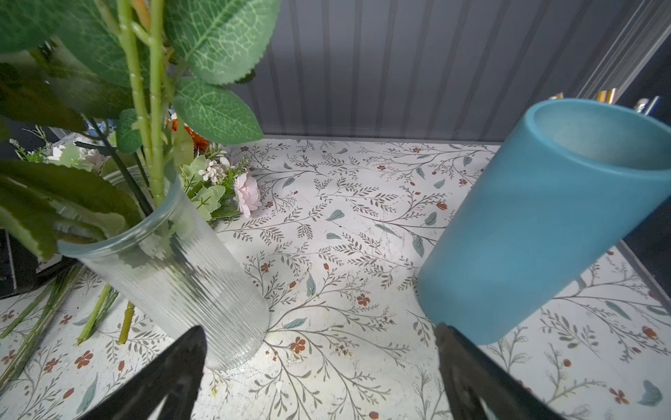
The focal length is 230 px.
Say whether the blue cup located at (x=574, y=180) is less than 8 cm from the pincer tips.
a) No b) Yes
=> a
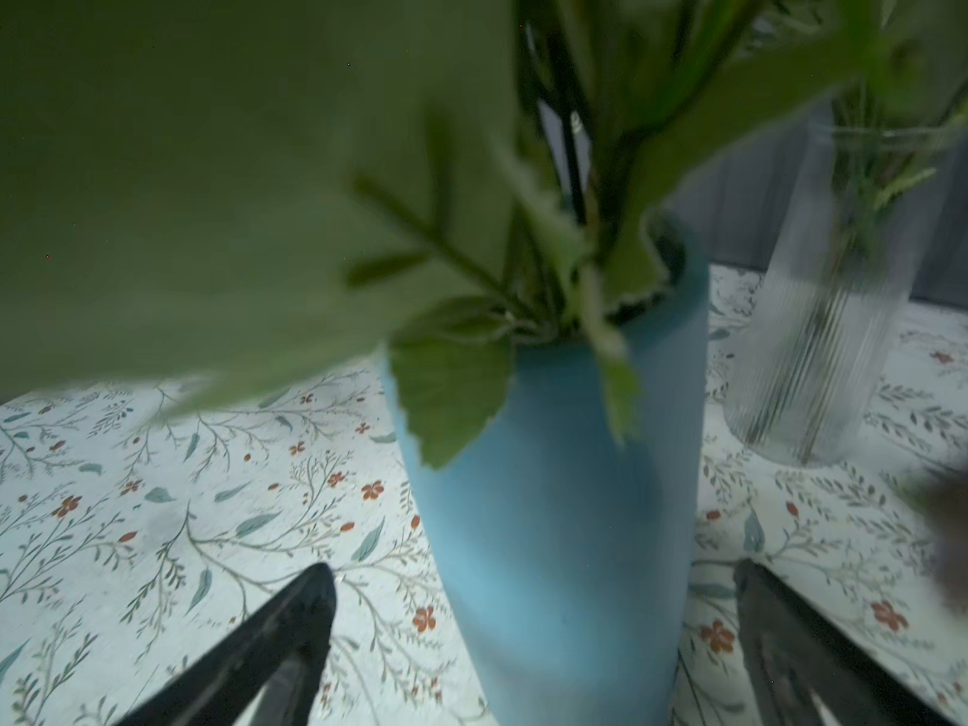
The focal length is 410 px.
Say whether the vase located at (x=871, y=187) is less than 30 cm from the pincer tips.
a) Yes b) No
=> a
